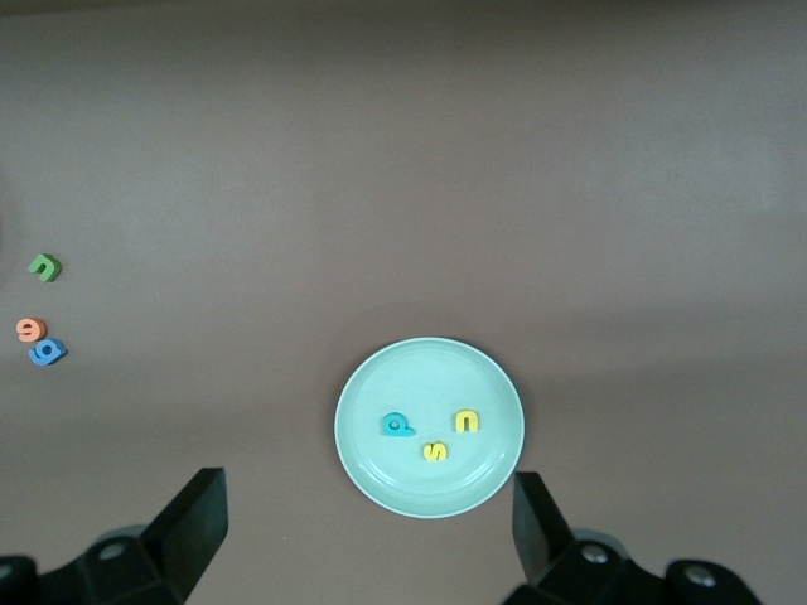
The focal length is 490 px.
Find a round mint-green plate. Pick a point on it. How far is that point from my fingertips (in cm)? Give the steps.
Where the fingertips would meet: pixel (374, 482), depth ≈ 16.4 cm
Round mint-green plate: pixel (401, 402), depth ≈ 52.7 cm
Ahead = object depth − fingertip depth = 52.7 − 16.4 = 36.3 cm
Right of the fingertips ≈ 0.5 cm
Down from the fingertips ≈ 4.6 cm
Total distance = √(ahead² + right² + down²) = √(36.3² + 0.5² + 4.6²) = 36.6 cm
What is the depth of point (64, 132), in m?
0.510
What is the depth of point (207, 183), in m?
0.511
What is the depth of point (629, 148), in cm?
49.7
